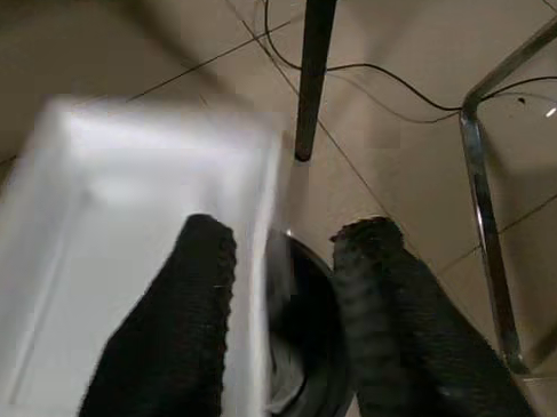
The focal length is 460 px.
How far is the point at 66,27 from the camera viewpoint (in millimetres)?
855

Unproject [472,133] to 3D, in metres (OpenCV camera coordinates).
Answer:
(0.325, -0.127, 0.793)

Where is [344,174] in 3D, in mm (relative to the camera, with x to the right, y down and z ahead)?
(109, -57, 771)

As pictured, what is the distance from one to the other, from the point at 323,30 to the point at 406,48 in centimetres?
41.2

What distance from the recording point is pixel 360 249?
0.082 metres

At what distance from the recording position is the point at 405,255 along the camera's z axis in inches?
3.35

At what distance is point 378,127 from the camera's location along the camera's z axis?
79.9cm

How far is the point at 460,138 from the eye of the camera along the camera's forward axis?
0.798 metres

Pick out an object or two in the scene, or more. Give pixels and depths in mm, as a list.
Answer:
- bin (311, 375): 592 mm

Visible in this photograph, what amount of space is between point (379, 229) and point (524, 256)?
741 millimetres

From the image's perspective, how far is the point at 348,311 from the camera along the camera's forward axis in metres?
0.084

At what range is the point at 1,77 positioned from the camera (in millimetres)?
824

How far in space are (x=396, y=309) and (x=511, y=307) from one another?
2.311ft

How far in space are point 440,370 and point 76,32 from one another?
3.136ft

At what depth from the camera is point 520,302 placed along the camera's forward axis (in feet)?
2.304
